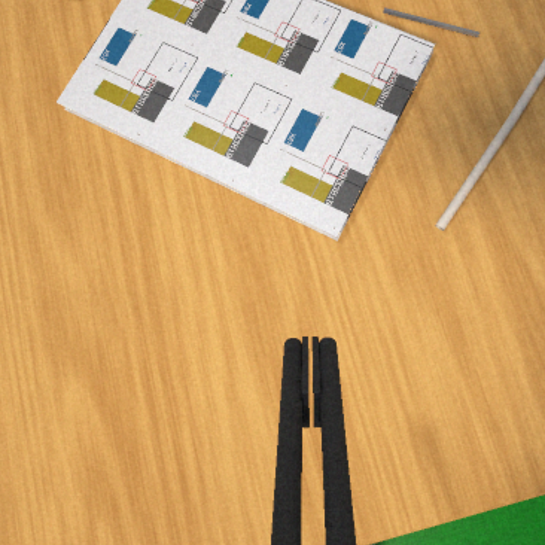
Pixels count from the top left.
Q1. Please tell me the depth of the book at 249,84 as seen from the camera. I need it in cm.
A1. The camera is 30.6 cm from the book at 249,84.

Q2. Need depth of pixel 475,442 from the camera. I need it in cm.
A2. The depth is 26.9 cm.

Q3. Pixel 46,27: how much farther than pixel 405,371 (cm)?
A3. Something like 6.5 cm.

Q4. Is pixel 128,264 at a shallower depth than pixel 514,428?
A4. No.

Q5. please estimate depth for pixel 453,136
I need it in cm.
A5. The depth is 29.4 cm.

